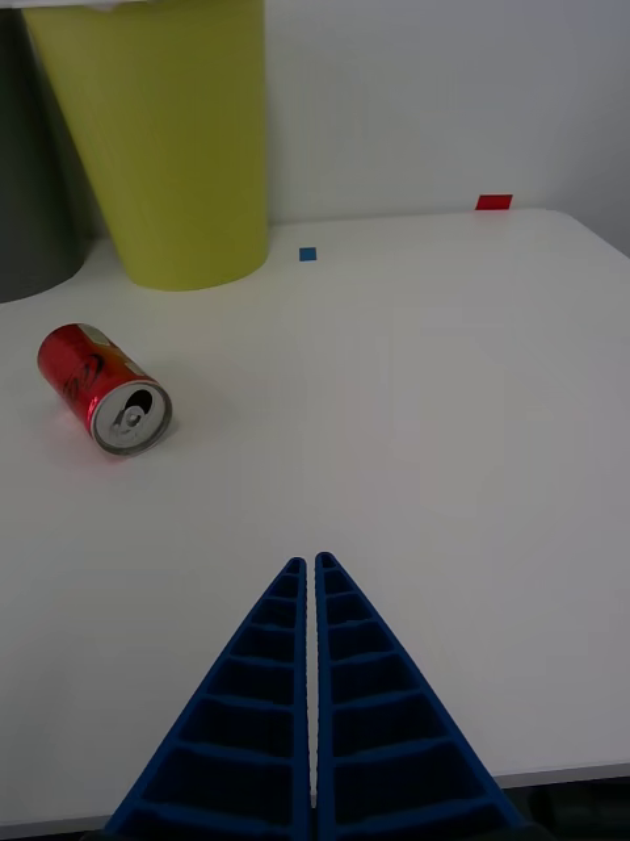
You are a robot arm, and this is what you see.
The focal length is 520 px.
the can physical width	4.7 cm.
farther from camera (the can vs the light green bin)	The light green bin.
